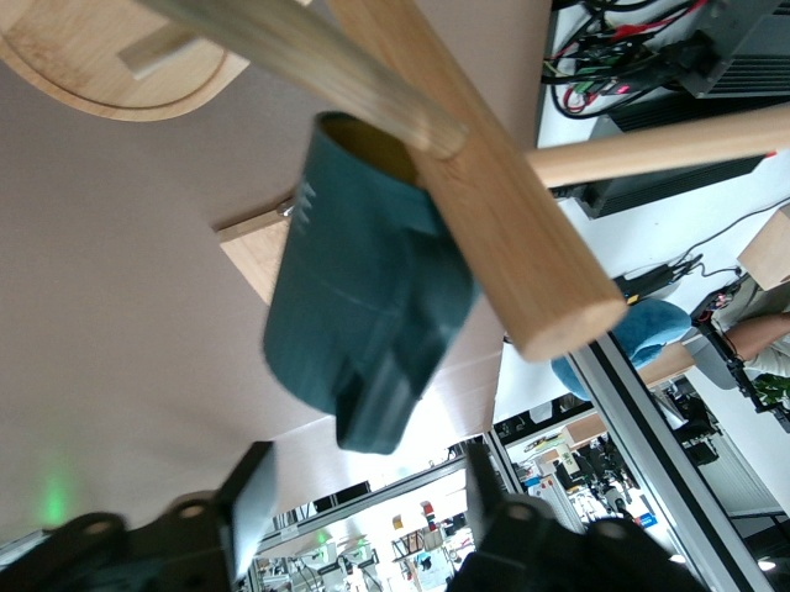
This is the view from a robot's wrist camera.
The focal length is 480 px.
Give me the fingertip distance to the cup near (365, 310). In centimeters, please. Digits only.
6.7

